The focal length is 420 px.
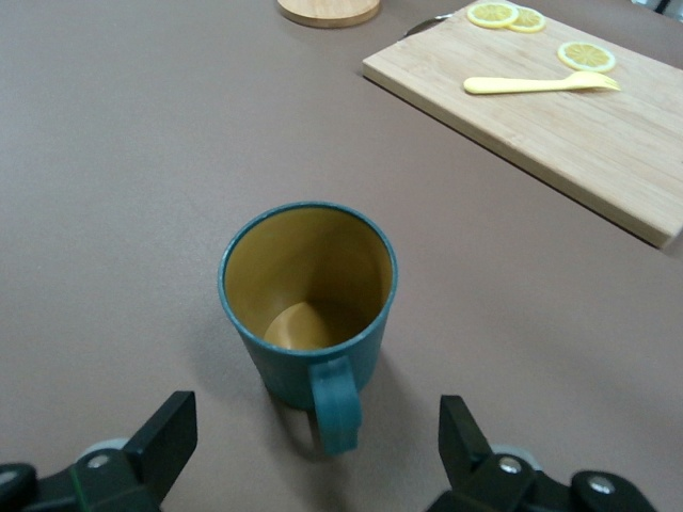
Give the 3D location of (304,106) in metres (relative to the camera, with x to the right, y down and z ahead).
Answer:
(-0.041, -0.156, 0.418)

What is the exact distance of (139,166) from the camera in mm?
367

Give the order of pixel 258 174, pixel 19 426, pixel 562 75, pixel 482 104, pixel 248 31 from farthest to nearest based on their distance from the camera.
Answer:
pixel 248 31, pixel 562 75, pixel 482 104, pixel 258 174, pixel 19 426

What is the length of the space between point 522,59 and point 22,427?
21.00 inches

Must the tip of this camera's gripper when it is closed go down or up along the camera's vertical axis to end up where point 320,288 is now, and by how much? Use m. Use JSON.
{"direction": "up", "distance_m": 0.044}

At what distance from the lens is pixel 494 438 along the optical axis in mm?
238

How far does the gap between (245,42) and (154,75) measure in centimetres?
11.6

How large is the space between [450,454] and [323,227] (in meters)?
0.129

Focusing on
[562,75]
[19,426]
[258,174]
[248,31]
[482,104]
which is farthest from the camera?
[248,31]

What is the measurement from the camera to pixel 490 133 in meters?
0.373

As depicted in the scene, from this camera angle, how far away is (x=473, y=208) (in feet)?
1.114

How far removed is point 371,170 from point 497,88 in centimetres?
15.8

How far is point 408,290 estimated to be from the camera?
0.295m

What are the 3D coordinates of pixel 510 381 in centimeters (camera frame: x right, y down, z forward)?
(10.4, 7.6, 25.7)

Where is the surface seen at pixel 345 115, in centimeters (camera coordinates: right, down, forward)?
(0.0, -14.3, 40.9)

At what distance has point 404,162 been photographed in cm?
37.1

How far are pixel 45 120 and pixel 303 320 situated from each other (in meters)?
0.347

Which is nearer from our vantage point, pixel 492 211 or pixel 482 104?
pixel 492 211

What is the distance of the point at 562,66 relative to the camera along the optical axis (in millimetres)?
435

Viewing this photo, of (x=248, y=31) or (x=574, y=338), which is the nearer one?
(x=574, y=338)

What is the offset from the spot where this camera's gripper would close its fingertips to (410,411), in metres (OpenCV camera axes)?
(0.050, 0.028, 0.083)

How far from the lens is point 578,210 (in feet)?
1.114

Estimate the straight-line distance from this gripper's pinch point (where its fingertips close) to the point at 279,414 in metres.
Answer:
0.091

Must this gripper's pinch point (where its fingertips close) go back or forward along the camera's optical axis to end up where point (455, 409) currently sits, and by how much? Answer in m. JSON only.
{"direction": "back", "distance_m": 0.028}

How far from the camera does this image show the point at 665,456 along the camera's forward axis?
233 mm

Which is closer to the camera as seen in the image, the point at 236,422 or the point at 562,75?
the point at 236,422

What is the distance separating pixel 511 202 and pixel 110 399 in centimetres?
32.6
